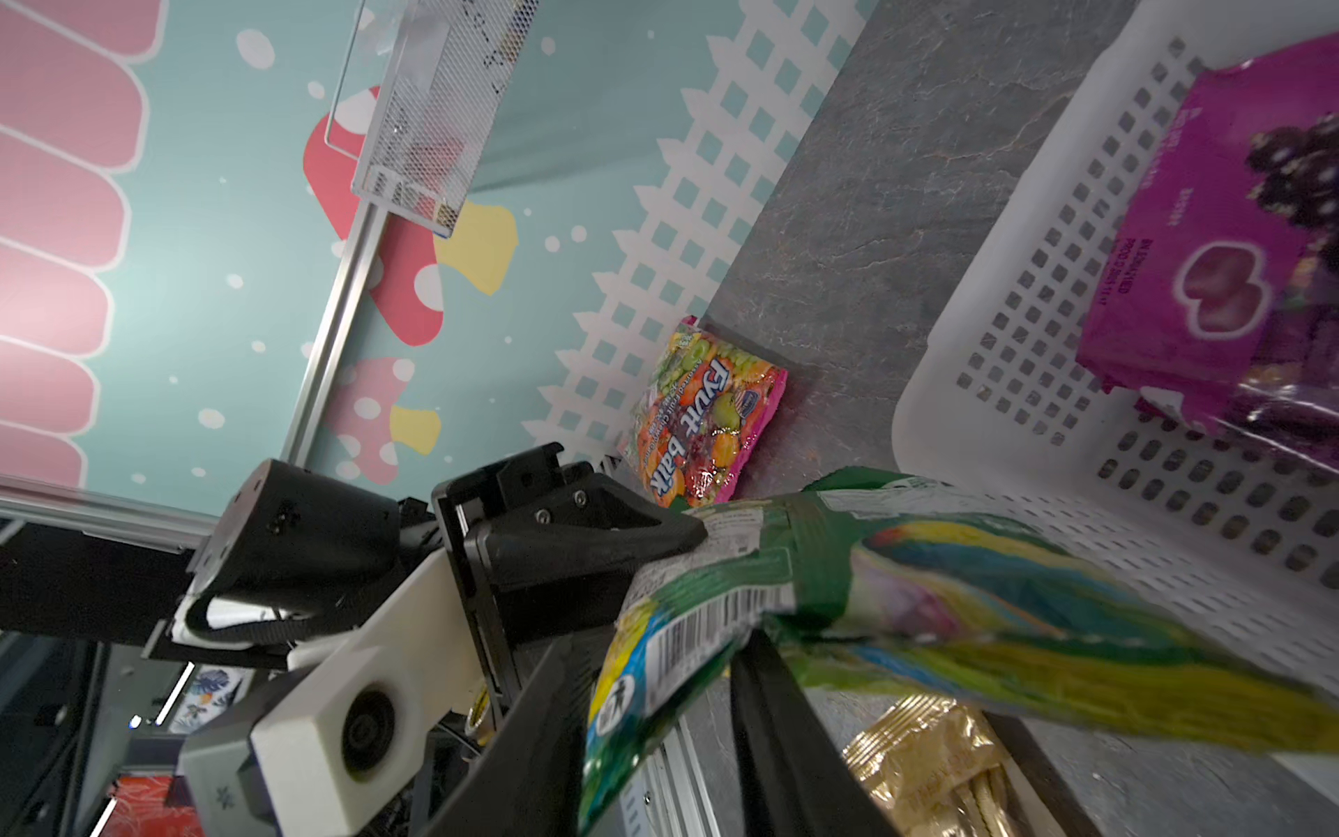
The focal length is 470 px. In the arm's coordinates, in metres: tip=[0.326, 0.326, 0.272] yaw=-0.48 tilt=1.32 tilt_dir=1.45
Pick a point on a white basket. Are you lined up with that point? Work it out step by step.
White basket: pixel (1201, 521)
Going straight down, the gripper lands at: (1116, 753)
Offset right in the image ≈ 0.073 m
Offset up in the image ≈ 0.079 m
Image right, in the arm's axes = (cos(yaw), sin(yaw)) = (cos(-0.48), sin(-0.48)) = (0.887, -0.462)
Image up, in the arm's axes = (-sin(yaw), cos(yaw)) = (0.462, 0.887)
Move = offset right × image right + offset up × image up = 0.073 × (0.887, -0.462) + 0.079 × (0.462, 0.887) = (0.101, 0.036) m
New position = tip + move = (0.326, 0.326) + (0.101, 0.036) = (0.427, 0.362) m
Distance to move = √(0.101² + 0.036²) = 0.107 m
Lined up (within 0.02 m)? 0.107 ≥ 0.02, so no
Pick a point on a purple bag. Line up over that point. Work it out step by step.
Purple bag: pixel (1211, 329)
Going straight down, the gripper lands at: (1116, 753)
Offset right in the image ≈ 0.112 m
Offset up in the image ≈ 0.121 m
Image right, in the arm's axes = (cos(yaw), sin(yaw)) = (cos(-0.48), sin(-0.48)) = (0.887, -0.462)
Image up, in the arm's axes = (-sin(yaw), cos(yaw)) = (0.462, 0.887)
Move = offset right × image right + offset up × image up = 0.112 × (0.887, -0.462) + 0.121 × (0.462, 0.887) = (0.155, 0.056) m
New position = tip + move = (0.326, 0.326) + (0.155, 0.056) = (0.481, 0.382) m
Distance to move = √(0.155² + 0.056²) = 0.165 m
Lined up to begin with (within 0.02 m)? 0.165 ≥ 0.02, so no
